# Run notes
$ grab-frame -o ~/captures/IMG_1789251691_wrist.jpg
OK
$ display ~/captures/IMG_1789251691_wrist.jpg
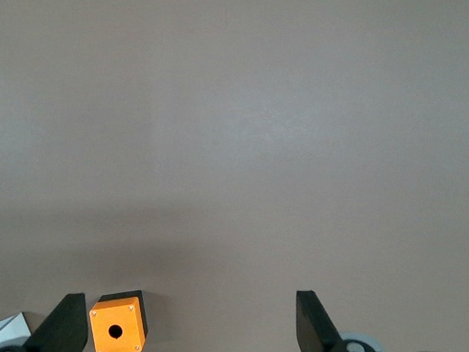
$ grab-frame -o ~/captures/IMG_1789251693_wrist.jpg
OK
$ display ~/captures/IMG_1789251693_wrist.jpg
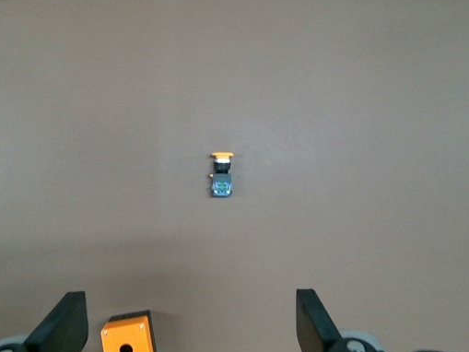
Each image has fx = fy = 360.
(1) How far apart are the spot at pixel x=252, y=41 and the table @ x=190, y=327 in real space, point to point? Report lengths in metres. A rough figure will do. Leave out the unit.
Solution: 0.53
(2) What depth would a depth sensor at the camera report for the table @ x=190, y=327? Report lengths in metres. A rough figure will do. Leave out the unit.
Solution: 0.64
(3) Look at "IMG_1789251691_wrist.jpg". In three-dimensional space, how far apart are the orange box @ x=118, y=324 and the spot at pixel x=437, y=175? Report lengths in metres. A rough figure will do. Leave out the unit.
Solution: 0.59
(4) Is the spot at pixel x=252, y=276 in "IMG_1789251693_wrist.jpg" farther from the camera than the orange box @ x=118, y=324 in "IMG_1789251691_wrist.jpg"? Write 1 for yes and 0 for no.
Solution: 1
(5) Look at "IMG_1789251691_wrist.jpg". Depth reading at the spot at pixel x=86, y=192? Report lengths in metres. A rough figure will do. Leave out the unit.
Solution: 0.59
